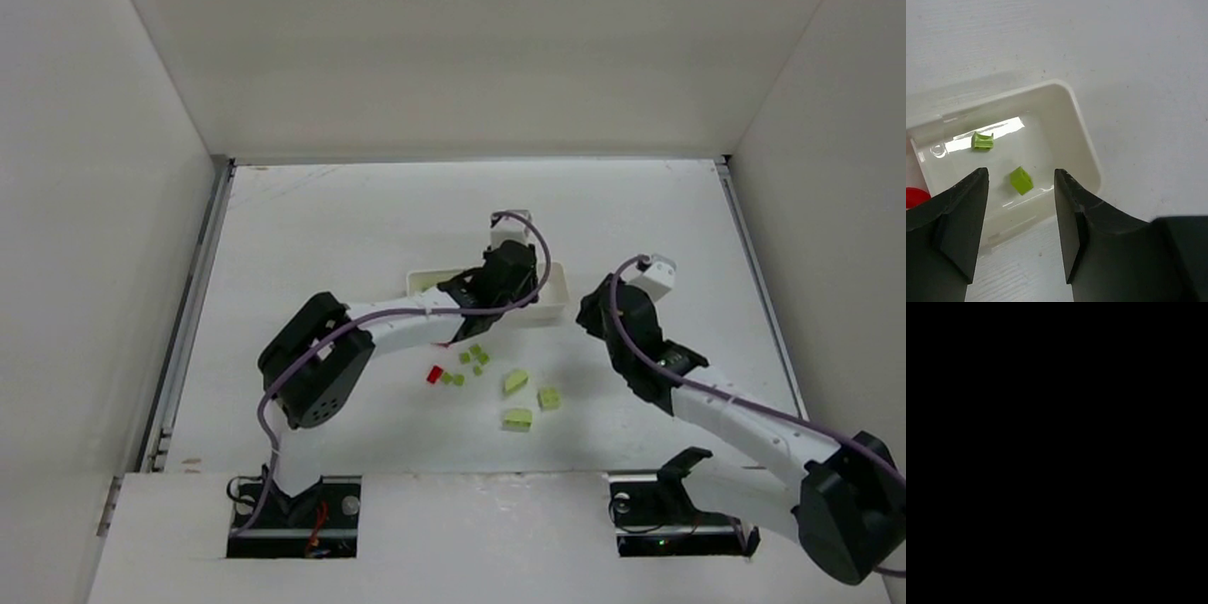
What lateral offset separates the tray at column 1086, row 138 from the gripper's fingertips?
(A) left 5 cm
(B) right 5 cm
B
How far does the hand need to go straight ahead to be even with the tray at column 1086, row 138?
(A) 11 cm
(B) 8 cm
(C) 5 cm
C
